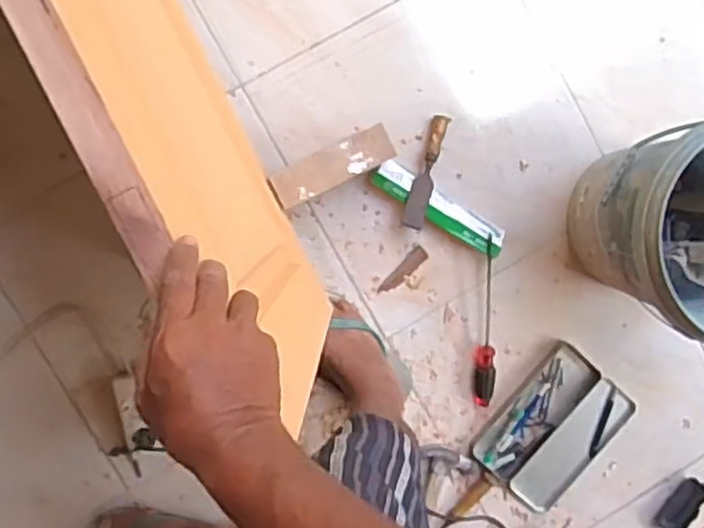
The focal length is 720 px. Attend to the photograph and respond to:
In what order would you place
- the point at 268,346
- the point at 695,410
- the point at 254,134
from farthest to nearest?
the point at 695,410 > the point at 254,134 > the point at 268,346

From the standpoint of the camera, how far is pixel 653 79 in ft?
4.105

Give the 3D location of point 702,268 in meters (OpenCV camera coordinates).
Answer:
(0.570, 0.007, 1.137)

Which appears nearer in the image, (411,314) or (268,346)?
(268,346)

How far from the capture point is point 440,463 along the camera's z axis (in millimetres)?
1282

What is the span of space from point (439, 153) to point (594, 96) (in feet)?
1.025

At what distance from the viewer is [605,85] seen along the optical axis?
1.246 meters

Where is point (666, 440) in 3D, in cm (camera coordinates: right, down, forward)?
(58.1, 32.2, 131.6)

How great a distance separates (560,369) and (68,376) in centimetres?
84.4

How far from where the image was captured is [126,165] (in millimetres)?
546

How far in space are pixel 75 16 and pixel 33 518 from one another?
963 mm

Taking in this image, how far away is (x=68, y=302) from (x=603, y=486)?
0.987m

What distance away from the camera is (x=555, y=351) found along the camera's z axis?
1.288m

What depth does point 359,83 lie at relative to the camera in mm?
1211

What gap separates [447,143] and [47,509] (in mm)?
918

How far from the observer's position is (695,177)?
1.175 meters

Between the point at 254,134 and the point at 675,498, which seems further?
the point at 675,498

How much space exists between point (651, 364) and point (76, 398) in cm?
100.9

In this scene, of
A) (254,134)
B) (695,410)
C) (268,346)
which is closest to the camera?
(268,346)

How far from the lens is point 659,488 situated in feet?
4.352

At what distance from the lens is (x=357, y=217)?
1226 millimetres

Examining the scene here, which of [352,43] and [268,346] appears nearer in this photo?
[268,346]

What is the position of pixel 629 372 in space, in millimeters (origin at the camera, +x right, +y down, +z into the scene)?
(512, 199, 1309)
